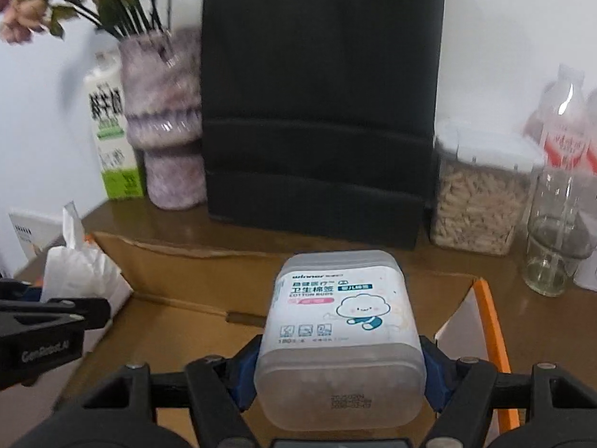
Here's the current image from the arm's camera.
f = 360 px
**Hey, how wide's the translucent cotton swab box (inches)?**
The translucent cotton swab box: about 2.1 inches.

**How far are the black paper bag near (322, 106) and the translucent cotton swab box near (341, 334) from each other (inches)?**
I get 10.7 inches.

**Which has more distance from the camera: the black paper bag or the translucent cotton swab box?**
The more distant is the black paper bag.

